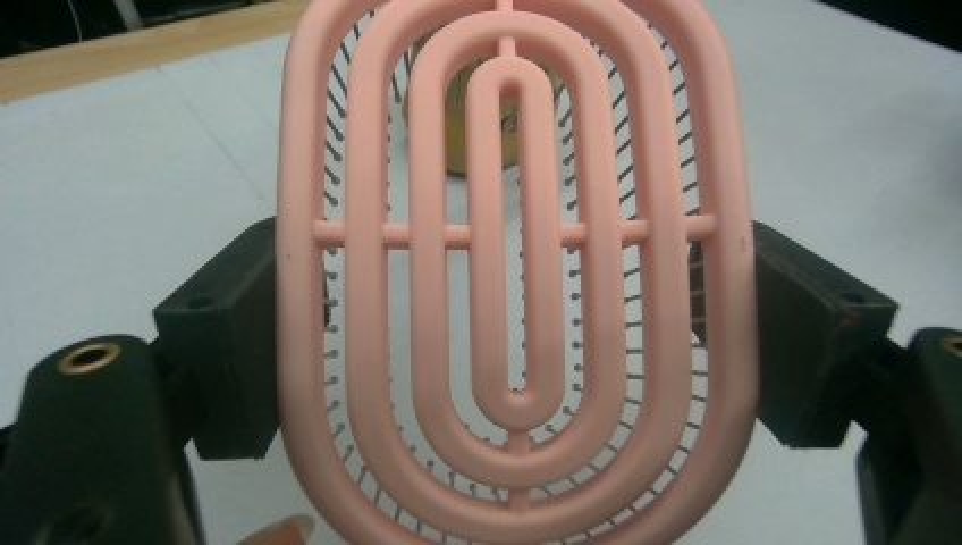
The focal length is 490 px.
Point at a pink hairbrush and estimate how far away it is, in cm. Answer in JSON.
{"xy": [516, 409], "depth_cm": 7.2}
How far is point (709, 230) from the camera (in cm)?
7.3
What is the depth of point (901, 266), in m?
0.247
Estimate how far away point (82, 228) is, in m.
0.221
